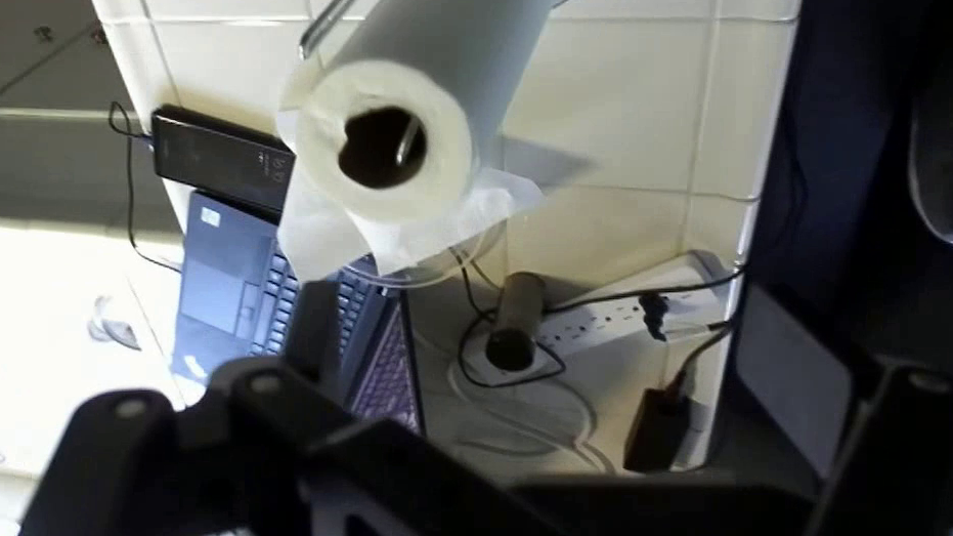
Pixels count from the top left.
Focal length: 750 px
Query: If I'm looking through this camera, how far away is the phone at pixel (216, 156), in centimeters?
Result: Approximately 72.3 centimeters.
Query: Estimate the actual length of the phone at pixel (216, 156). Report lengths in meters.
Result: Approximately 0.140 meters.
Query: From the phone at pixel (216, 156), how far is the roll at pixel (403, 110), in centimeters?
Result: Approximately 44.6 centimeters.
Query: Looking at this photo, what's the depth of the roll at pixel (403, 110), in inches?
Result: Approximately 12.4 inches.
